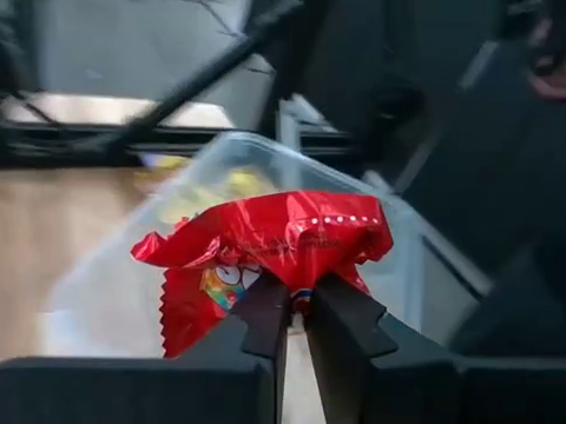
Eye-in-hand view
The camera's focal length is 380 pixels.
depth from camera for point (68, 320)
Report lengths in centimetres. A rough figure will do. Around 32 centimetres.
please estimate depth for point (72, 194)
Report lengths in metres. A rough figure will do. Depth: 0.44 metres.
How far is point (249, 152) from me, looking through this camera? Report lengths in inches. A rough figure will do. It's roughly 15 inches from the lens.
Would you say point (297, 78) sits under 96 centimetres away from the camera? Yes.
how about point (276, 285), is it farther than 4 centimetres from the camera Yes.
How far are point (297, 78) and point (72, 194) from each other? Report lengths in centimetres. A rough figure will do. 34 centimetres
